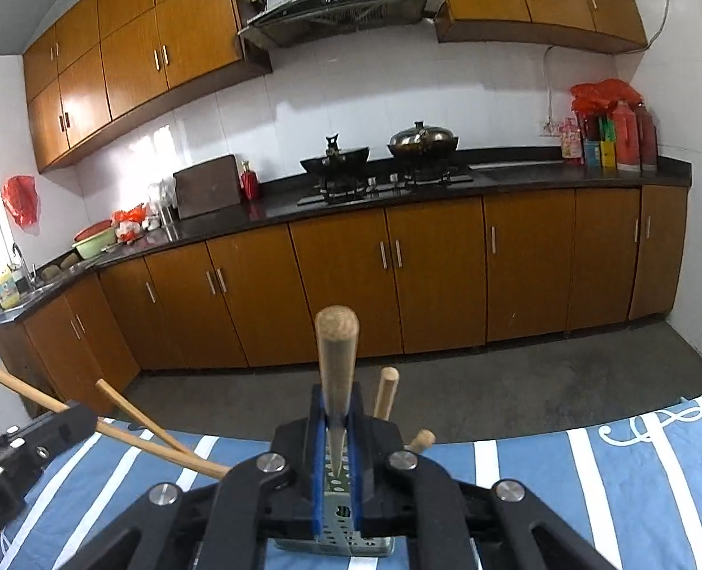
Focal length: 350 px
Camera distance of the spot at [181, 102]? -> About 5.3 feet
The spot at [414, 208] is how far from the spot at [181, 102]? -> About 4.8 feet
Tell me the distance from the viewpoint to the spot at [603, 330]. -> About 4.8 feet
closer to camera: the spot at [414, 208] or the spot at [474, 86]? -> The spot at [414, 208]
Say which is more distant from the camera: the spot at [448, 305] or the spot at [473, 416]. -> The spot at [448, 305]
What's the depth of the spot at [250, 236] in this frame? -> About 4.5 feet
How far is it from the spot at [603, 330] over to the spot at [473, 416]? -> About 3.0 feet
